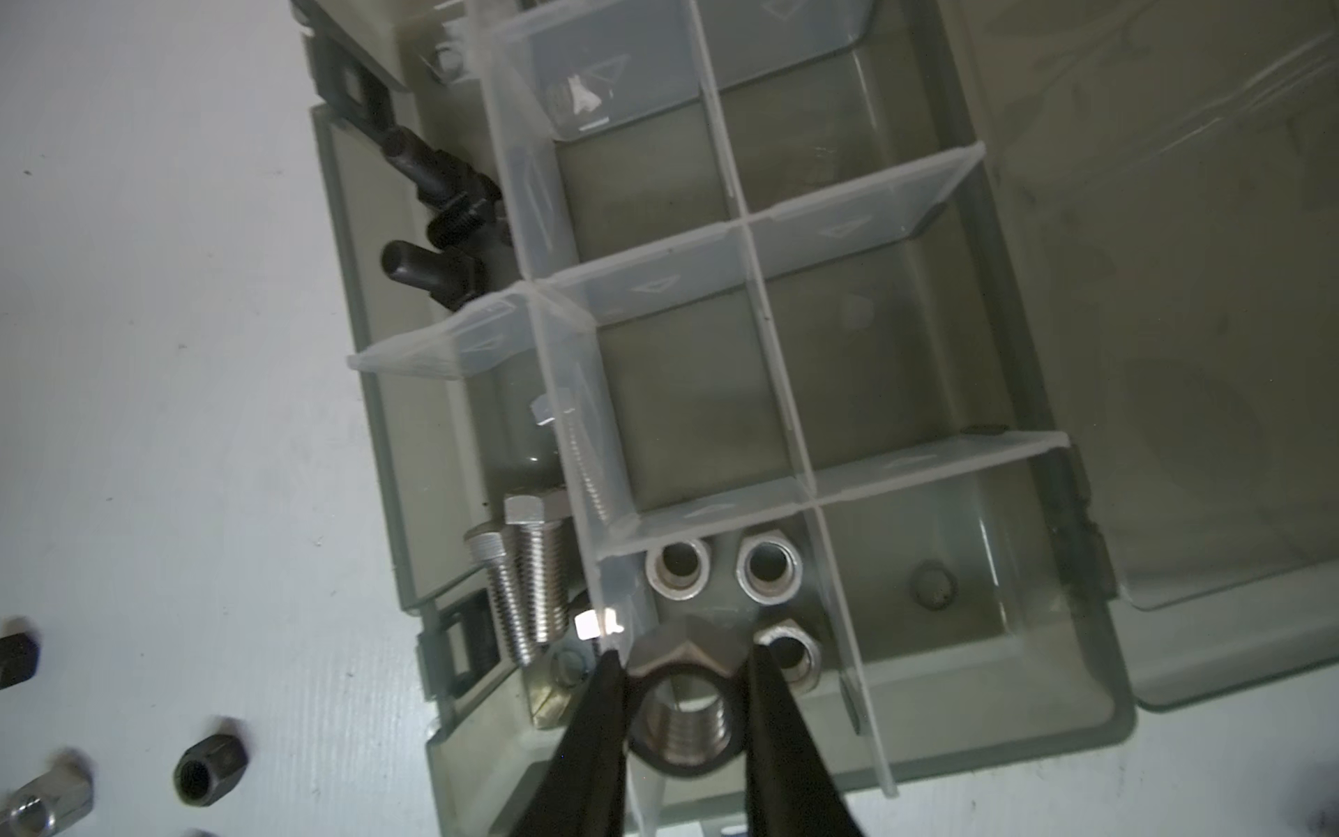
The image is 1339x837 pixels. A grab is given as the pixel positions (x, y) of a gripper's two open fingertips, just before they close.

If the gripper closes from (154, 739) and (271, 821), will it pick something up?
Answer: Yes

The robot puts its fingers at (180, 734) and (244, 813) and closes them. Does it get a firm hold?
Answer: Yes

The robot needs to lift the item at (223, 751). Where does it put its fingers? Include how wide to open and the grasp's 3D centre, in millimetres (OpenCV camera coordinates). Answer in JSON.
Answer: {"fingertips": [[196, 714], [241, 819]], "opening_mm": 46, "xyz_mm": [-200, 143, 200]}

